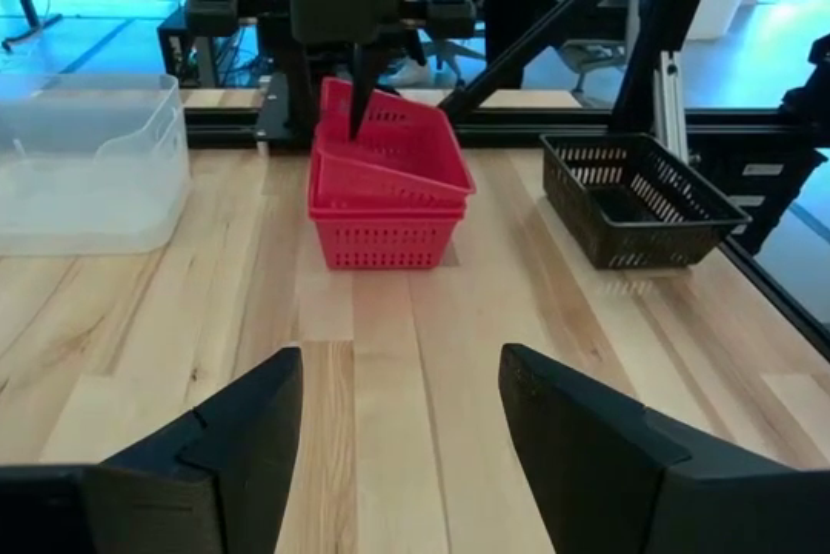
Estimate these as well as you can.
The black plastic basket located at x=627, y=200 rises 5.1 cm from the work surface.
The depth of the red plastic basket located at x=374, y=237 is 37.1 cm.
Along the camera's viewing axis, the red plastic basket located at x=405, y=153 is 47.6 cm out.
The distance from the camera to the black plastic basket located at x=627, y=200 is 47.9 cm.
